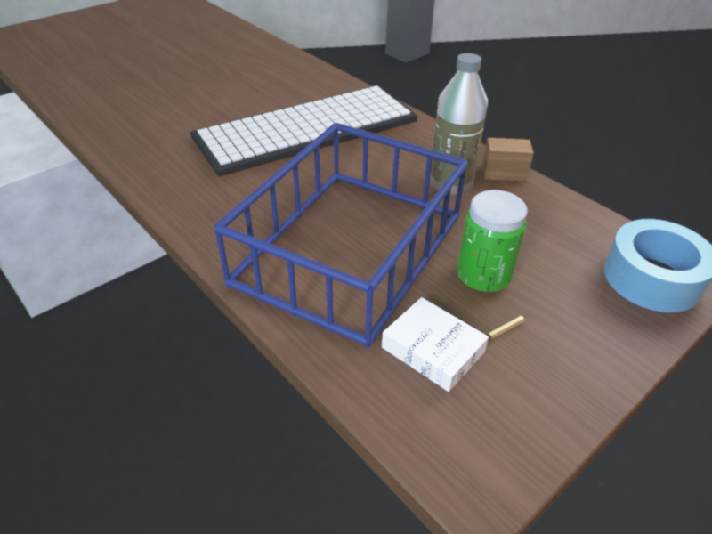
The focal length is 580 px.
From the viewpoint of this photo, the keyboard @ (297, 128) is 0.953 metres away.
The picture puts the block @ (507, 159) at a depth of 0.855 metres.
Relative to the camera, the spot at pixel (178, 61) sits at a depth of 1.175 metres.
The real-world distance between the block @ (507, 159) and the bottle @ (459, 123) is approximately 0.122 metres.
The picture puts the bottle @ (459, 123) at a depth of 0.775 metres.
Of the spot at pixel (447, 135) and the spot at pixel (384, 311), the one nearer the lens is the spot at pixel (384, 311).
